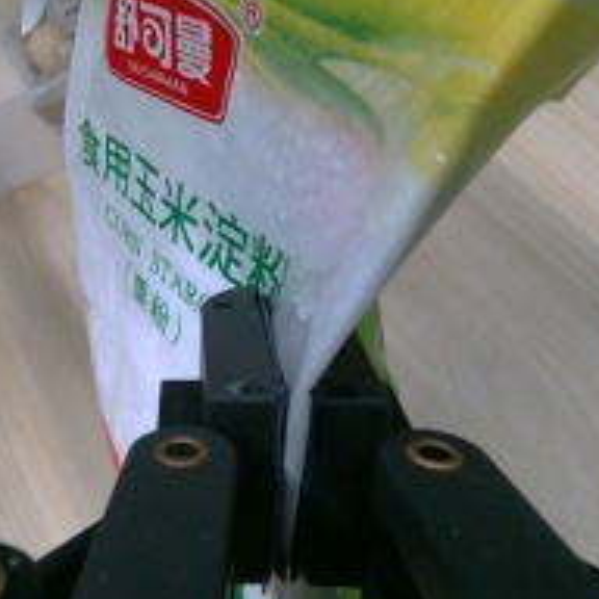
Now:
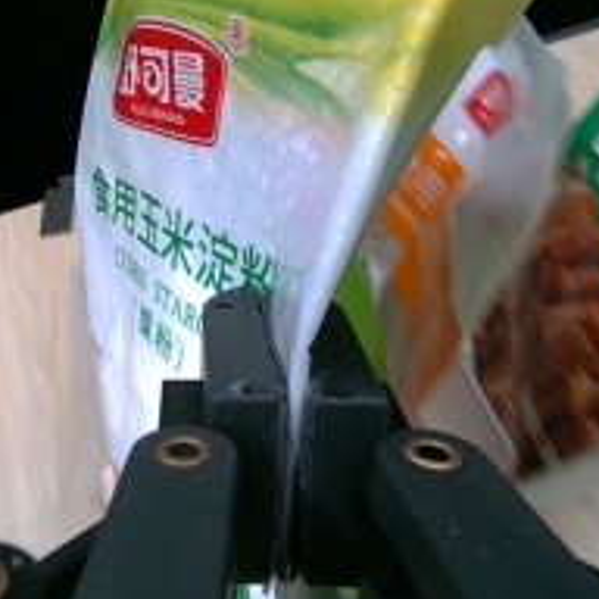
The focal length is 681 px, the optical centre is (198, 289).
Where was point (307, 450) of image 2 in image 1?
on the gripper
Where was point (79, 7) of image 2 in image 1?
out of view
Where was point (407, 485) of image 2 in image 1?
on the gripper
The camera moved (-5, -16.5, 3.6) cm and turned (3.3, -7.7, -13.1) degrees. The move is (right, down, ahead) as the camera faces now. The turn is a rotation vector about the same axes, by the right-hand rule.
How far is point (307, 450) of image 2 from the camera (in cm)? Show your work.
Same point in image 1: it moves with the camera, so can't triangulate
Estimated depth ≈ 7.7 cm
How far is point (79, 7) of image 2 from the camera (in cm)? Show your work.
Same point in image 1: out of view, so can't triangulate
Estimated depth ≈ 83.0 cm
